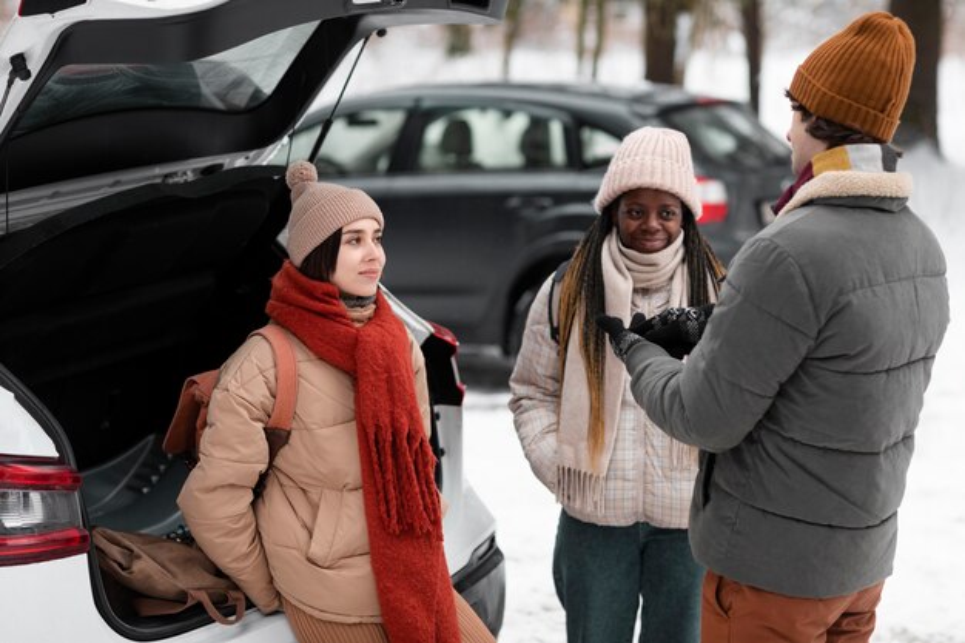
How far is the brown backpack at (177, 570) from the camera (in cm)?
291.0
